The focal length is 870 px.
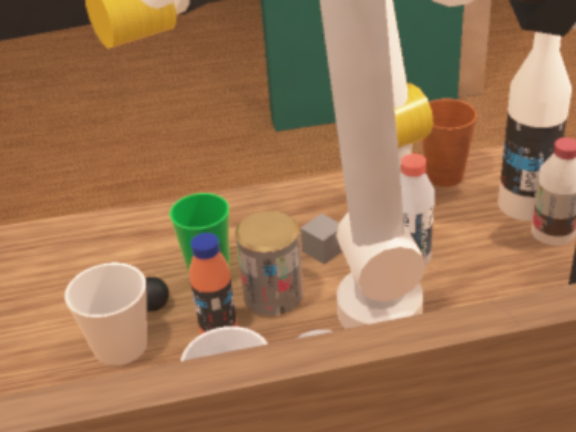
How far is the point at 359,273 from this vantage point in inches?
37.26

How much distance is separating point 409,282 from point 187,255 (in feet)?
0.914

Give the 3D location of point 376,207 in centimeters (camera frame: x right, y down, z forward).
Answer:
(9.2, -0.9, 91.0)

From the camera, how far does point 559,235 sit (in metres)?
1.114

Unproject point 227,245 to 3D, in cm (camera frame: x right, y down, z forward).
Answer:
(-7.4, 3.7, 108.2)

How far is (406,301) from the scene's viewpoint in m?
1.012

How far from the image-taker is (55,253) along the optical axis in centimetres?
117.9

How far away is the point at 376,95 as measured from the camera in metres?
0.828

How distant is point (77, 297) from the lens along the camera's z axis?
1000 millimetres

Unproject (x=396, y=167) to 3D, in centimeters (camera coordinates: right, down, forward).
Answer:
(11.2, -5.0, 89.7)

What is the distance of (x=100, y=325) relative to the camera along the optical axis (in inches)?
37.68

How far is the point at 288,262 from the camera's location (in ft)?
3.314

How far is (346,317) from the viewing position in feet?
3.317
